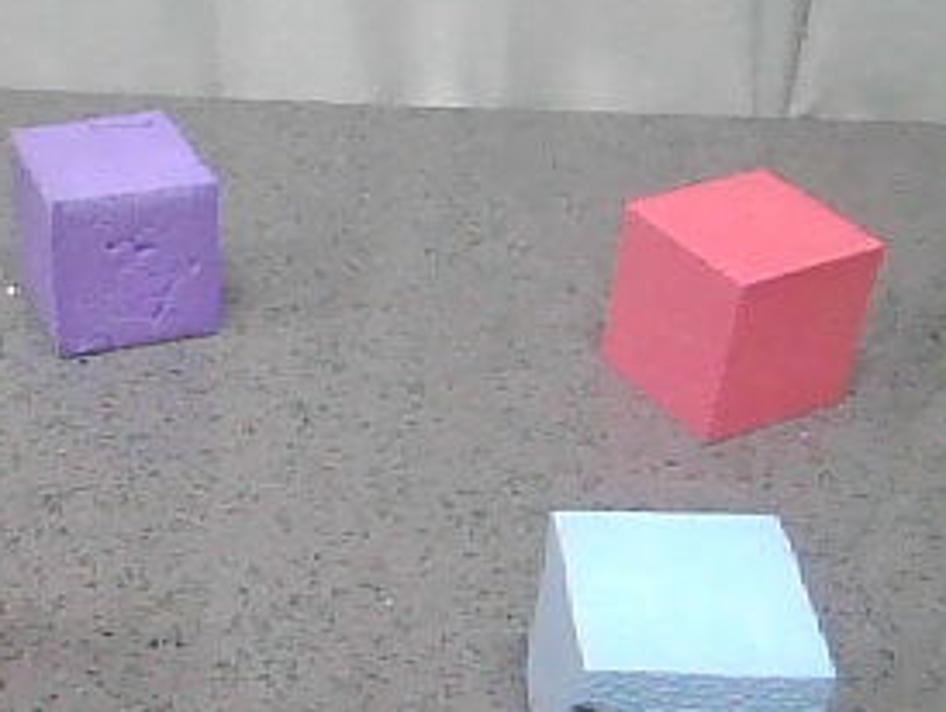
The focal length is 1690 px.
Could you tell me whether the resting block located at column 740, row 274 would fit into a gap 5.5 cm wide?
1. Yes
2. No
2
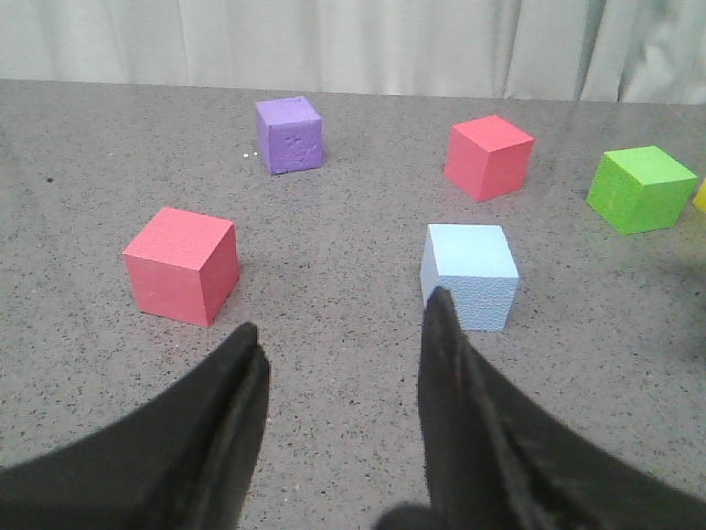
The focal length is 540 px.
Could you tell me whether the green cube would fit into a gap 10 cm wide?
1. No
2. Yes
2
